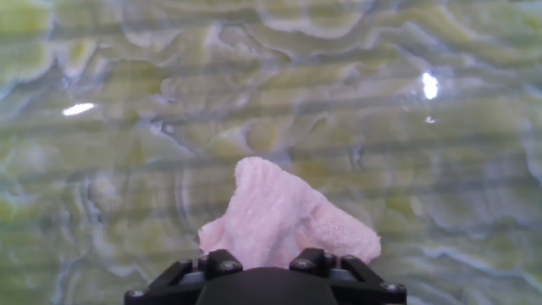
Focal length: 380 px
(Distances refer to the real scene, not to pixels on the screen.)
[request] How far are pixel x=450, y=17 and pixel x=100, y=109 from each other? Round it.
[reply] ~30 cm.
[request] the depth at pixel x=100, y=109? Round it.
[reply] ~33 cm.
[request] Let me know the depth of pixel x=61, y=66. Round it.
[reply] ~33 cm.
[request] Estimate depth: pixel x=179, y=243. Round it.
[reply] ~34 cm.
